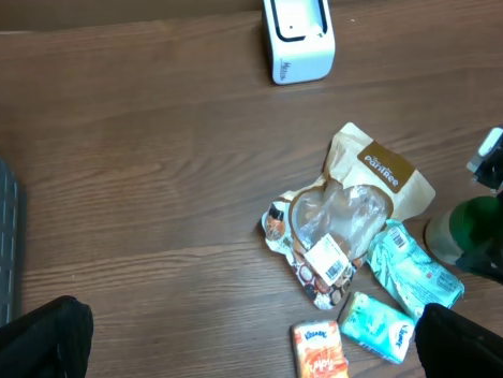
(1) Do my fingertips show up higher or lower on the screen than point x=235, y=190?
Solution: Lower.
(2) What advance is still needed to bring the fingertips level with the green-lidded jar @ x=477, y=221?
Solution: Approx. 0.253 m.
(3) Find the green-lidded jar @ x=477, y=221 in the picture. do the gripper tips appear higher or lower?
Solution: Lower.
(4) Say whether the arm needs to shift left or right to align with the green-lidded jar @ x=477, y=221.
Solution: Right.
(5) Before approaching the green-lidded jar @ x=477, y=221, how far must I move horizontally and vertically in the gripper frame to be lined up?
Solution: Right by 0.246 m, then down by 0.119 m.
